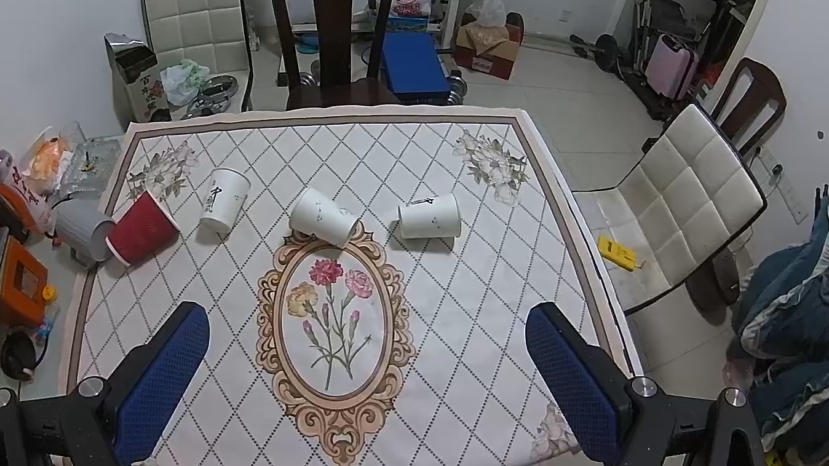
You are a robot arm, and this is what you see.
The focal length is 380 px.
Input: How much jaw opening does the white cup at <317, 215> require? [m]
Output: Somewhere near 0.057 m.
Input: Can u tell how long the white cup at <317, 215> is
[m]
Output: It's 0.095 m long.
